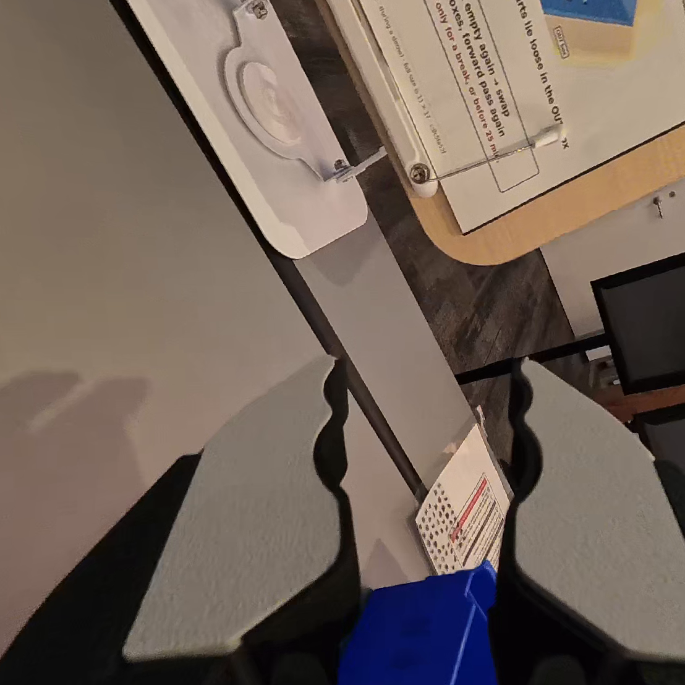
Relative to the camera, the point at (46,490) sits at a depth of 24.7 cm.
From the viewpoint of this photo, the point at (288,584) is 6.7 cm away.
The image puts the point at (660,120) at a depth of 29.4 cm.
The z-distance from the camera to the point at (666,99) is 29.0 cm.
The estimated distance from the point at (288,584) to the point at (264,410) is 4.5 cm.
